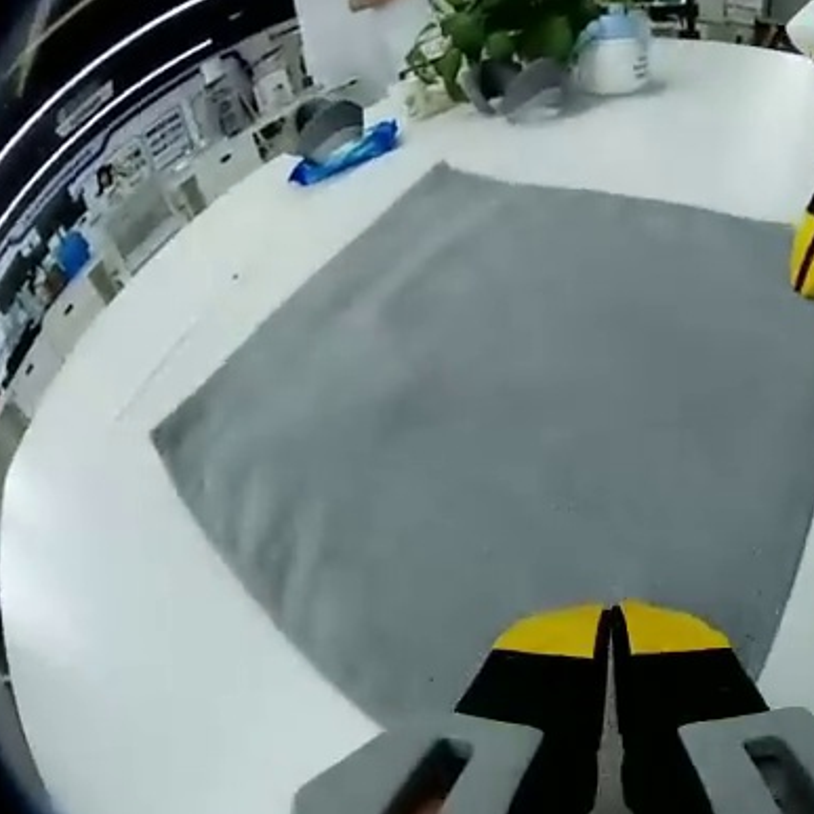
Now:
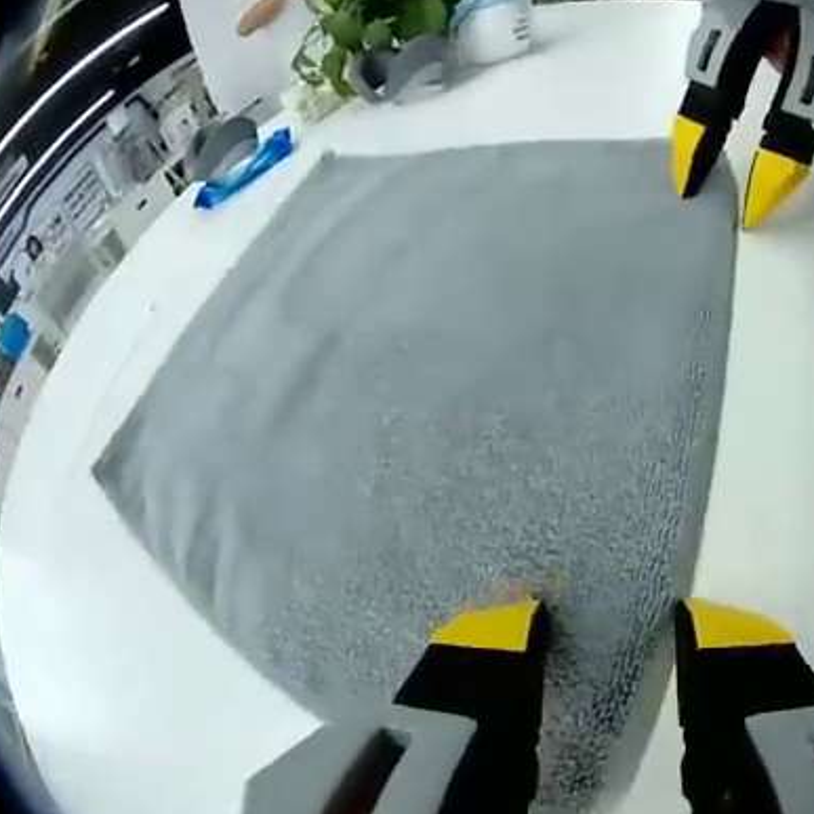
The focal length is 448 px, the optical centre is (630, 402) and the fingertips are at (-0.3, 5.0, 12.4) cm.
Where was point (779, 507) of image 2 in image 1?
out of view
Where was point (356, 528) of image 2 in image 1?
[444, 559]
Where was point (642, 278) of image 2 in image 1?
[757, 370]
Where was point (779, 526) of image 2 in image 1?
out of view
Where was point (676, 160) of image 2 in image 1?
[795, 252]
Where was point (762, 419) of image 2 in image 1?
out of view
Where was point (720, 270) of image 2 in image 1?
out of view
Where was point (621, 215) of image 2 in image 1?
[741, 299]
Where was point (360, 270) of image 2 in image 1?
[473, 297]
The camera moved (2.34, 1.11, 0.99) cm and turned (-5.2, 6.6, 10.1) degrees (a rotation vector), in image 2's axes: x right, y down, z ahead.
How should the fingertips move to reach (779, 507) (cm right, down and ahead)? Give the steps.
In image 1: out of view, so can't triangulate
Estimated depth ~ 13.7 cm
Right of the camera ~ 4.9 cm
Down from the camera ~ 3.4 cm
From the fingertips = (right, down, depth) - fingertips = (4.9, 3.4, 13.7) - (-0.3, 5.0, 12.4) = (5.2, -1.6, 1.3) cm
Would closing now pinch that exact spot? no
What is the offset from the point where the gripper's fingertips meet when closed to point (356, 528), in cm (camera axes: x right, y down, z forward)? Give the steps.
In image 1: (444, 559)
Lens distortion: too large to triangulate
Estimated depth ~ 13.5 cm
Right of the camera ~ -9.9 cm
Down from the camera ~ 4.6 cm
From the fingertips = (right, down, depth) - fingertips = (-9.9, 4.6, 13.5) - (-0.3, 5.0, 12.4) = (-9.6, -0.4, 1.1) cm
Would closing now pinch that exact spot? no
